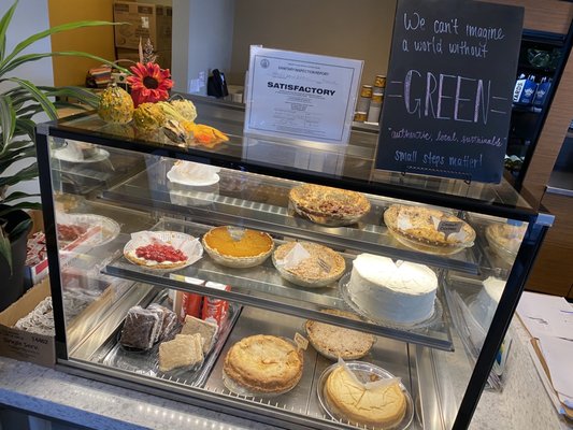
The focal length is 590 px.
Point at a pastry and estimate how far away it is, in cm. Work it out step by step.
Pixel: (392, 289)
Endpoints: (351, 276), (433, 301)
Size in pixels = sqrt((433 - 351)^2 + (301 - 276)^2) = 86 px
Actual size ≈ 23.1 cm
Depth = focal length * actual size / size in pixels = 590 * 23.1 / 86 = 158.5 cm
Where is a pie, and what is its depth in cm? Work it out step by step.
Pixel: (428, 227)
Endpoints: (384, 215), (474, 238)
Size in pixels = sqrt((474 - 384)^2 + (238 - 215)^2) = 93 px
Actual size ≈ 23.9 cm
Depth = focal length * actual size / size in pixels = 590 * 23.9 / 93 = 151.6 cm
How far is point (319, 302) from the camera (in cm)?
158.8
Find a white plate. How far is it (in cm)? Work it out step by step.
Pixel: (171, 240)
Endpoints: (124, 246), (202, 249)
Size in pixels = sqrt((202 - 124)^2 + (249 - 246)^2) = 78 px
Actual size ≈ 23.5 cm
Depth = focal length * actual size / size in pixels = 590 * 23.5 / 78 = 177.8 cm
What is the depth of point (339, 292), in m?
1.64
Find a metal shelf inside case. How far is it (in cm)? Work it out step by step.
Pixel: (270, 211)
Endpoints: (105, 191), (476, 259)
Size in pixels = sqrt((476 - 105)^2 + (259 - 191)^2) = 377 px
Actual size ≈ 103.0 cm
Depth = focal length * actual size / size in pixels = 590 * 103.0 / 377 = 161.2 cm
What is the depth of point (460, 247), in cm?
151.5
